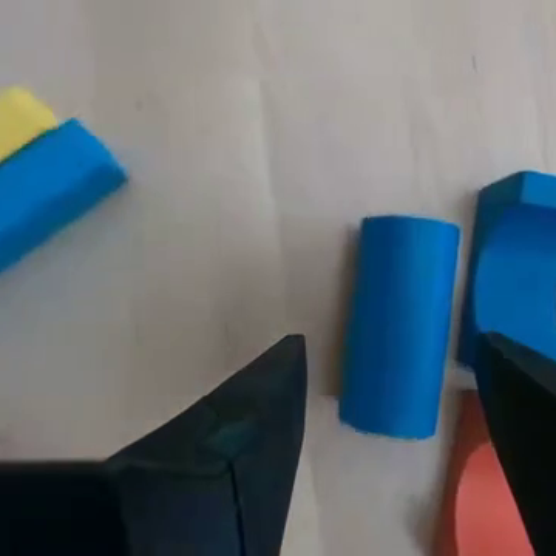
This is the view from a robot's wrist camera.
Q: If this photo were flipped left-to-right, would the blue round bar at pixel x=400, y=326 appear to the right or left of the blue arch at pixel x=528, y=269?
A: right
Q: If I widen the canvas only on the side opposite where the blue arch at pixel x=528, y=269 lies relative to the gripper, do I extend the left or right edge?
A: left
